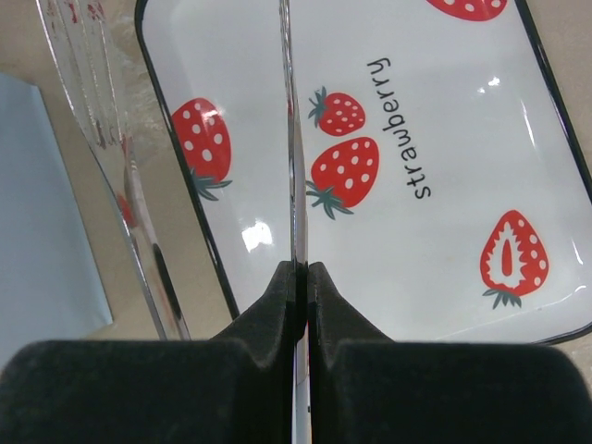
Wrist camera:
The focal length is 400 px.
1. Which one is deeper in the image, point column 492, row 124 or point column 169, row 222?
point column 169, row 222
2. Under 0.2 m from the camera, point column 578, row 38? (Y/N)
N
3. Tell me how far it is between point column 492, row 124 and point column 228, row 242. [m] No need to be exact.
0.21
4. Say the depth of point column 263, row 195. [m] No need to be exact.
0.31
5. Where along the depth axis is point column 166, row 87, counting from the camera, in m? No need to be exact.
0.32
6. What's the depth to point column 63, row 268, in m? No need to be exact.
0.31
7. Give the depth of point column 228, row 242 relative to the camera. [m] No need to be exact.
0.31
